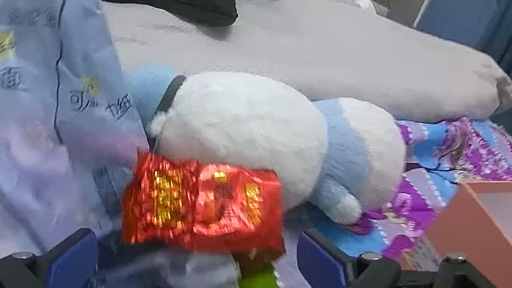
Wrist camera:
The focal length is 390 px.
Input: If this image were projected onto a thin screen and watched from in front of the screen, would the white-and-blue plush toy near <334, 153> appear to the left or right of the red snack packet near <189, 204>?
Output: right
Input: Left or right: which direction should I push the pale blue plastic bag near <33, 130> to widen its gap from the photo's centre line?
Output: left
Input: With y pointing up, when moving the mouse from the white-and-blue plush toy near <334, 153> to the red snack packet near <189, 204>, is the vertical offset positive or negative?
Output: negative
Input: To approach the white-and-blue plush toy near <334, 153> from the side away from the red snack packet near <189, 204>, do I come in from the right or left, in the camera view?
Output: right
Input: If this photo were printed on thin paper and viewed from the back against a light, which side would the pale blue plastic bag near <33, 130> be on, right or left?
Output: right
